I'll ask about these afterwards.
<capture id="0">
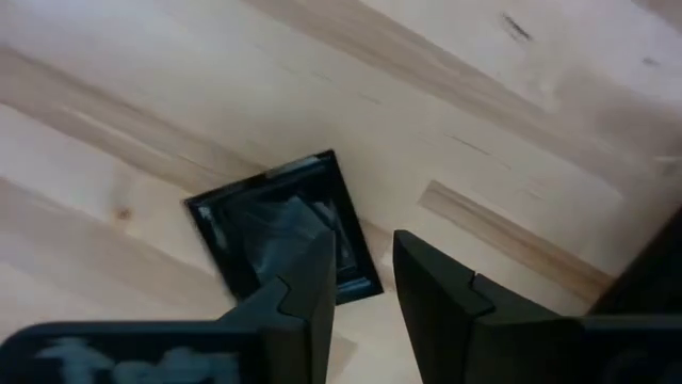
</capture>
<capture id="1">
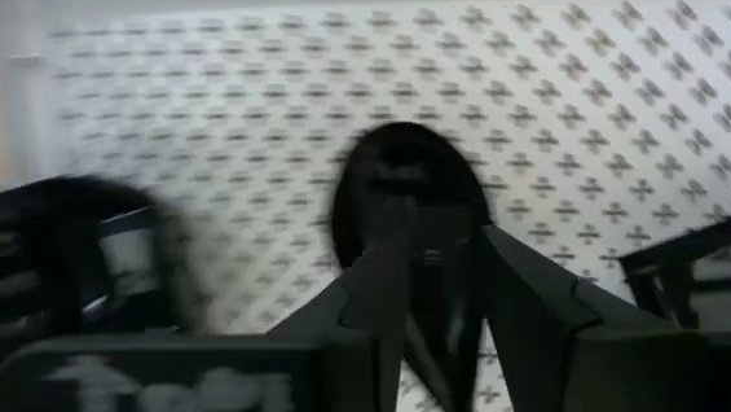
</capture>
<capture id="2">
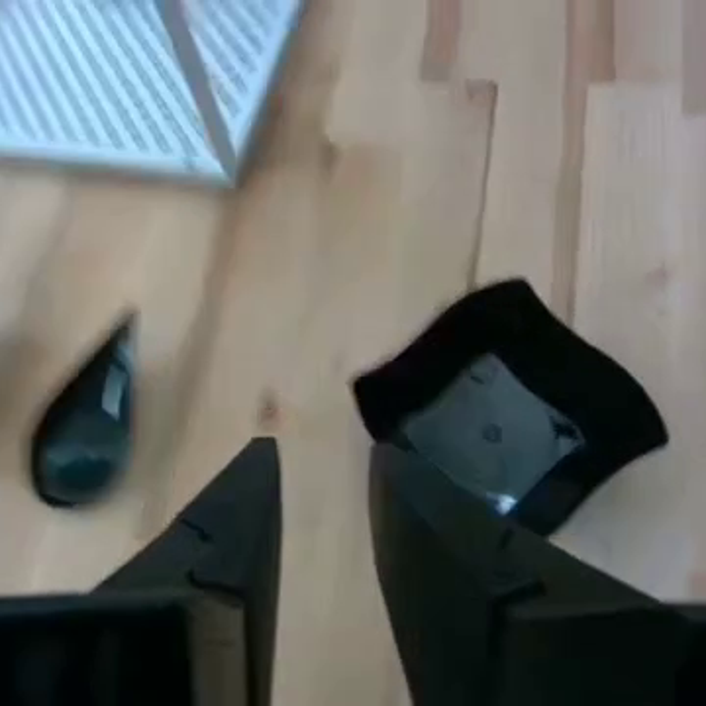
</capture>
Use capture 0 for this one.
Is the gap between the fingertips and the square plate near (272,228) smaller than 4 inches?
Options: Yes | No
Yes
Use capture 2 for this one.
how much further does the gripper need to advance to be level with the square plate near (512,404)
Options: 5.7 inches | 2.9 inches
5.7 inches
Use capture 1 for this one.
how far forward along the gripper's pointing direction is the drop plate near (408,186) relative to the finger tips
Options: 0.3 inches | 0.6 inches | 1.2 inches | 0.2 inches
1.2 inches
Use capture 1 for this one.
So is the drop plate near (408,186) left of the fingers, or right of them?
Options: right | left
left
